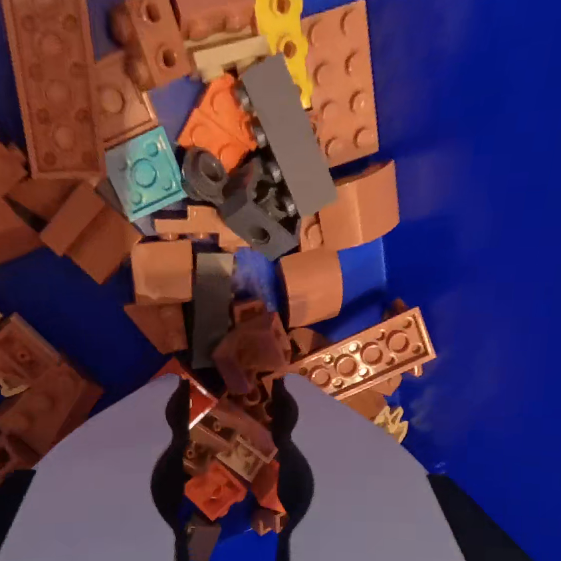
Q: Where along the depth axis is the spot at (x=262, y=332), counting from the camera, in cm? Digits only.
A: 14.6
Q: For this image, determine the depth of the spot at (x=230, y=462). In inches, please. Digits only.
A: 6.3
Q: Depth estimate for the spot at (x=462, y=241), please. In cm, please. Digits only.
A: 13.6
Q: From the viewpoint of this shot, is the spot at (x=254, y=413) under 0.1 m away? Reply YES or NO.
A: NO
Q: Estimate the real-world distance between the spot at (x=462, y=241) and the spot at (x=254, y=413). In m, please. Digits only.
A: 0.073
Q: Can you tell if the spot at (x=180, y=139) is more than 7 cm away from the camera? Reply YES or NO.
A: YES
